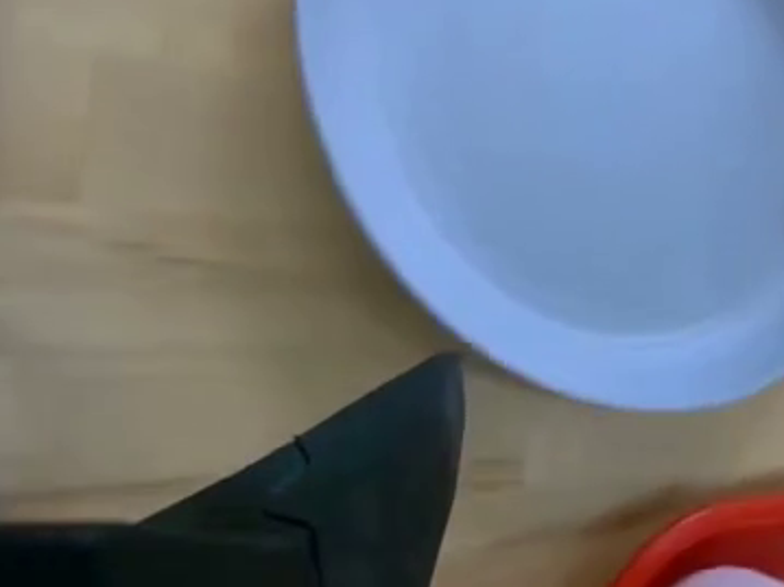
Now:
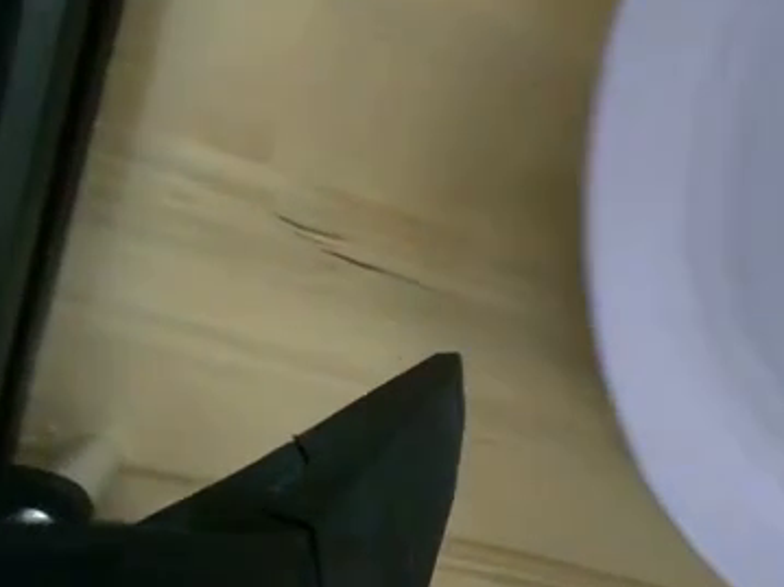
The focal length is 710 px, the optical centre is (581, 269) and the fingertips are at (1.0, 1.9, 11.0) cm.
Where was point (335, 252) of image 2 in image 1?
[152, 257]
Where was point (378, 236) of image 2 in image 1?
[182, 240]
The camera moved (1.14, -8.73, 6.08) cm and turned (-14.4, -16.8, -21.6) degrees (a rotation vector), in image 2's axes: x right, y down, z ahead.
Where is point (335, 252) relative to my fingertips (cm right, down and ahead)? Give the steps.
Match in image 1: (152, 257)
Lens distortion: small
Without the rotation = (152, 257) rotated by (14.4, 16.8, 21.6) degrees = (443, -24)
Shift in y = -24 − 252 = -276 px
Pixels from centre = -24 − 269 = -293 px
Depth = (focal length × move down − pixels from centre × move ahead) ÷ shift = (710 × (-8.73) − (-293) × 6.08) ÷ (-276) = (-6198.3 − (-1781.44)) ÷ (-276) = -4416.86 ÷ (-276) = 16.0 cm
Right of the camera = (x − centre x) × depth ÷ focal length = (335 − 581) × 16.0 ÷ 710 = -5.5 cm
Down from the camera = (y − centre y) × depth ÷ focal length = (252 − 269) × 16.0 ÷ 710 = -0.4 cm
Offset = (right, down, depth) − fingertips = (-5.5, -0.4, 16.0) − (1.0, 1.9, 11.0) = (-6.5, -2.3, 5.0) cm
Between the fingers? no
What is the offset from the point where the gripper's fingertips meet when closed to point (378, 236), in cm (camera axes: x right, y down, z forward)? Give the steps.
Match in image 1: (182, 240)
Lens distortion: small
Without the rotation = (182, 240) rotated by (14.4, 16.8, 21.6) degrees = (472, -32)
Shift in y = -32 − 236 = -268 px
Pixels from centre = -32 − 269 = -301 px
Depth = (focal length × move down − pixels from centre × move ahead) ÷ shift = (710 × (-8.73) − (-301) × 6.08) ÷ (-268) = (-6198.3 − (-1830.08)) ÷ (-268) = -4368.22 ÷ (-268) = 16.3 cm
Right of the camera = (x − centre x) × depth ÷ focal length = (378 − 581) × 16.3 ÷ 710 = -4.7 cm
Down from the camera = (y − centre y) × depth ÷ focal length = (236 − 269) × 16.3 ÷ 710 = -0.8 cm
Offset = (right, down, depth) − fingertips = (-4.7, -0.8, 16.3) − (1.0, 1.9, 11.0) = (-5.7, -2.7, 5.3) cm
Between the fingers? no
